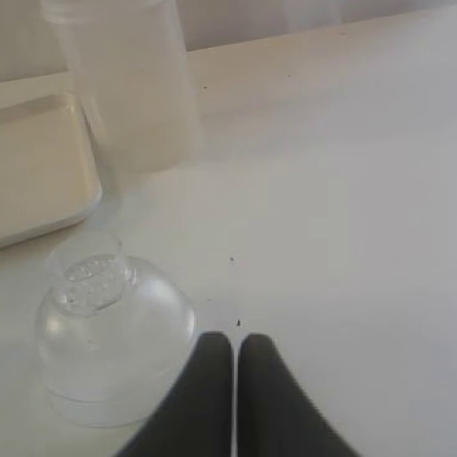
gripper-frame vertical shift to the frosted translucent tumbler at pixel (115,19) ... Up 6 cm.
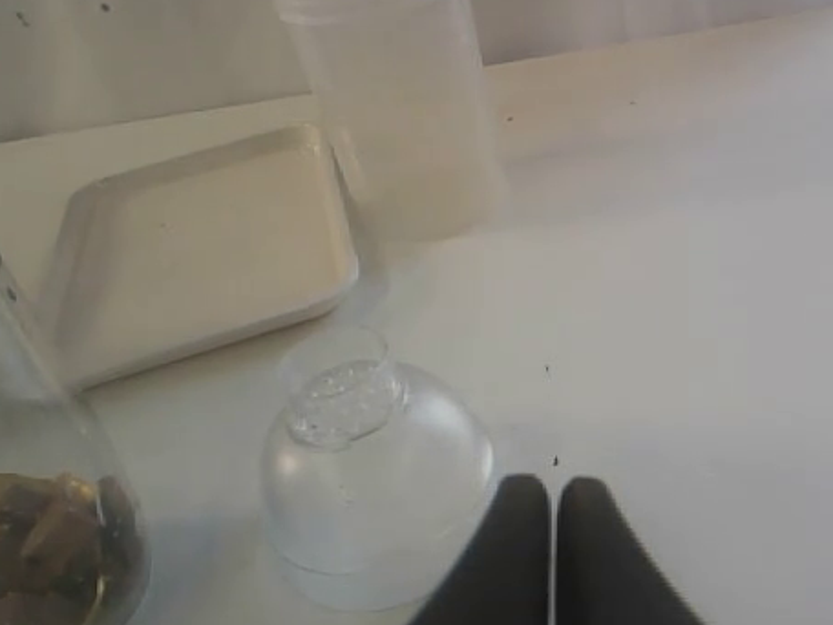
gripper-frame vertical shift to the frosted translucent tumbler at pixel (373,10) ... Up 7 cm.
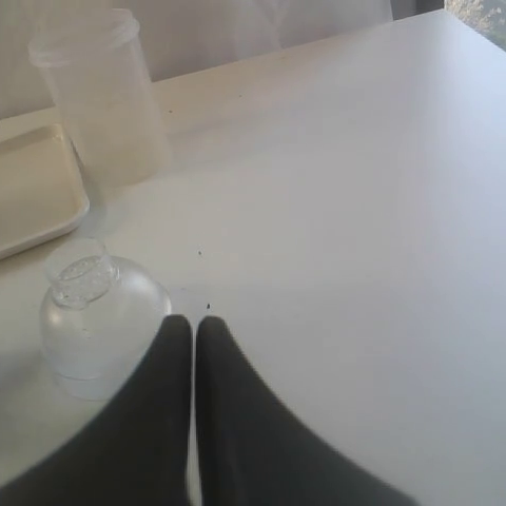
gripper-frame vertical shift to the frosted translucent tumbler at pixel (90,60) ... Up 5 cm.
